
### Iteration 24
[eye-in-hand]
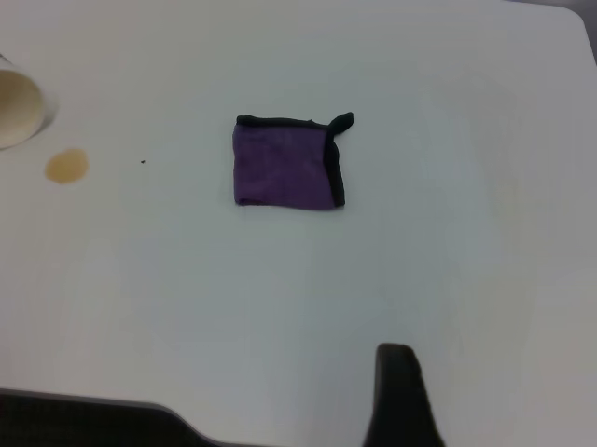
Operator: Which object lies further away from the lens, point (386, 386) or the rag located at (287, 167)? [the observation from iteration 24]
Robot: The rag located at (287, 167)
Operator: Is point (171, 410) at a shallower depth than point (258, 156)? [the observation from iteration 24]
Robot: Yes

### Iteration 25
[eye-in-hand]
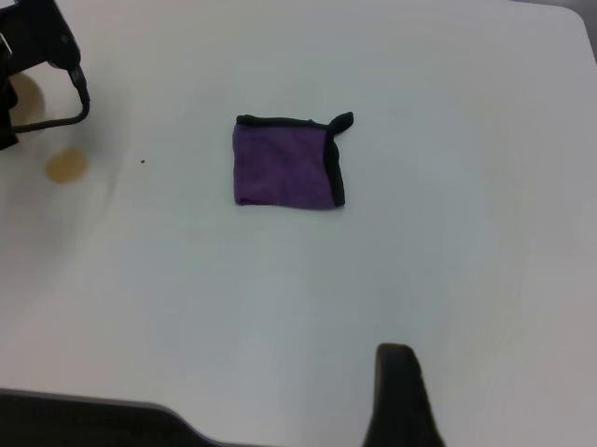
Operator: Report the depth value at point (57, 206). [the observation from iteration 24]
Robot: 56 cm
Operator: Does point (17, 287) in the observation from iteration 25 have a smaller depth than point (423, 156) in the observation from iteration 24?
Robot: Yes
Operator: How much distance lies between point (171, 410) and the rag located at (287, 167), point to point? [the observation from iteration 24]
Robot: 26 cm
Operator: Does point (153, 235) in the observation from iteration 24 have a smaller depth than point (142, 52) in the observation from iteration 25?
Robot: Yes
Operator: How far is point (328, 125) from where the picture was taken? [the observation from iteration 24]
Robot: 63 cm
